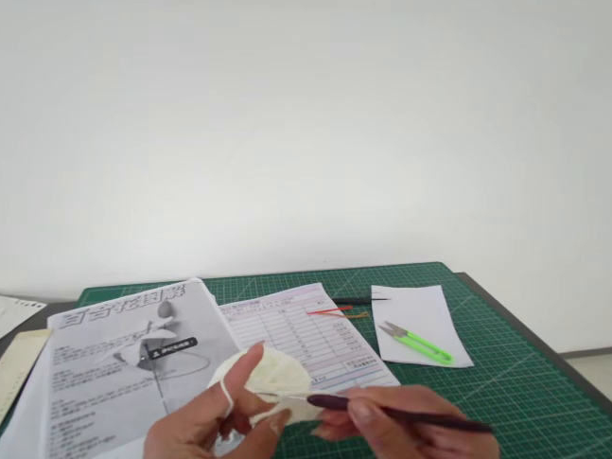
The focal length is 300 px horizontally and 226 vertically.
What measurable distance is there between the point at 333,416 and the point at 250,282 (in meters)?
0.320

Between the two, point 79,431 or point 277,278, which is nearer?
point 79,431

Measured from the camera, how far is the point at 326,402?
0.176 meters

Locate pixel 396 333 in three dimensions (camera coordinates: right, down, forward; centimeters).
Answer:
(11.8, 18.1, 38.2)

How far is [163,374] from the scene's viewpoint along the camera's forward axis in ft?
0.990

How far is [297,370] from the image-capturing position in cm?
28.2

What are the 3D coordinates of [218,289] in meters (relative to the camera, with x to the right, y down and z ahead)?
(-0.135, 0.124, 0.442)

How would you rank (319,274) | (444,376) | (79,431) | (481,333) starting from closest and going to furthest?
(79,431)
(444,376)
(481,333)
(319,274)

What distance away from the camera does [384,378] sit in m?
0.320

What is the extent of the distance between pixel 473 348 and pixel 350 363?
0.162 meters

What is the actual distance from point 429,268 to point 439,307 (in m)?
0.133

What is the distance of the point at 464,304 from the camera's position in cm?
44.9

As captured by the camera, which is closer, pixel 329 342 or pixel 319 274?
pixel 329 342

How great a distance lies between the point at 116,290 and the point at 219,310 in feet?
0.547

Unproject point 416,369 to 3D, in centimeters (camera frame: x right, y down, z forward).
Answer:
(12.9, 21.8, 33.7)

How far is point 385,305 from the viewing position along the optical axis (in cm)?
42.3

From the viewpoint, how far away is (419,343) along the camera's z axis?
36.6 cm

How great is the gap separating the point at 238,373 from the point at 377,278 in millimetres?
366

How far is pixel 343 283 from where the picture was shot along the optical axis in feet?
1.568

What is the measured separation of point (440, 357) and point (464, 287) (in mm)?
183

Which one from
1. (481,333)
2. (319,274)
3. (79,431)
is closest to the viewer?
(79,431)

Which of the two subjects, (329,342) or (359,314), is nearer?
(329,342)

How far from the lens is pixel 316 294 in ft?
1.453
